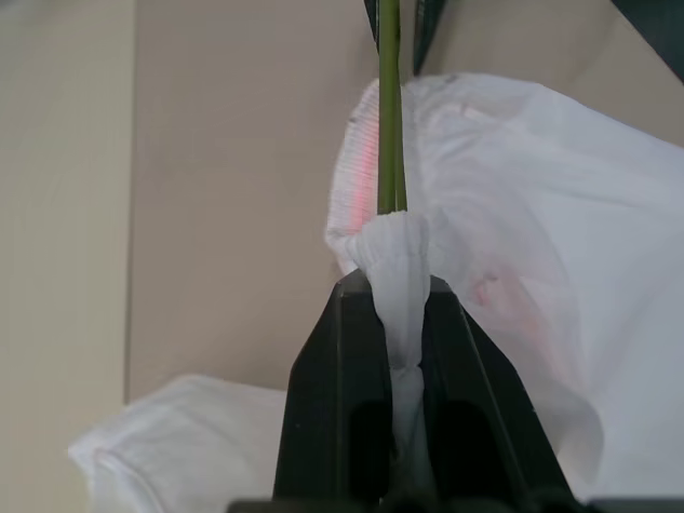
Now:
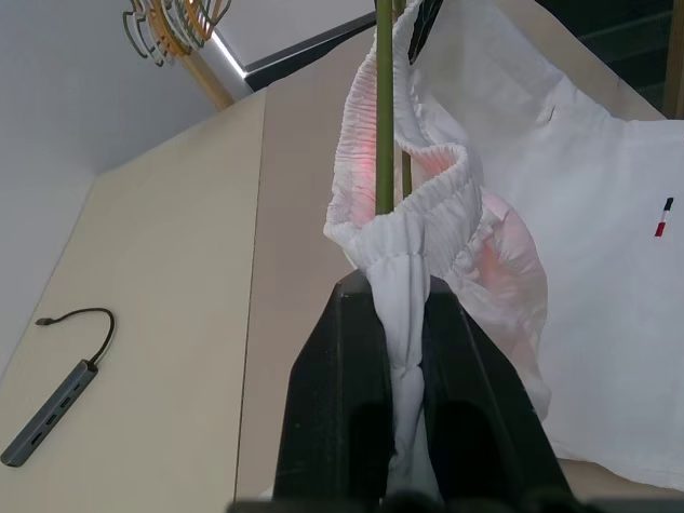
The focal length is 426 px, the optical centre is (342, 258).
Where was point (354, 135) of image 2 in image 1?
moved
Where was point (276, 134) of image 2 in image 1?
[152, 0]
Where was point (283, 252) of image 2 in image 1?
[166, 148]
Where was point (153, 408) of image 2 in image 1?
[17, 341]
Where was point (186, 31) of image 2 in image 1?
out of view
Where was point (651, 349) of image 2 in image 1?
[568, 249]
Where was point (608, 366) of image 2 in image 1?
[525, 269]
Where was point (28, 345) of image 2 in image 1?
out of view
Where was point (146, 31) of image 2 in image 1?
out of view
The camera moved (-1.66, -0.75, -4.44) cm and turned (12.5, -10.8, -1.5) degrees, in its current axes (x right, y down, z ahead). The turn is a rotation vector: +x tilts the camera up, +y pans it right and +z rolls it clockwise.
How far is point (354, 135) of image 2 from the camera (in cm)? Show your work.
Match in image 1: it moved, so can't triangulate
Depth ≈ 13.9 cm
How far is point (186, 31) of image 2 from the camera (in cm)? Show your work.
Match in image 1: out of view, so can't triangulate
Depth ≈ 57.2 cm
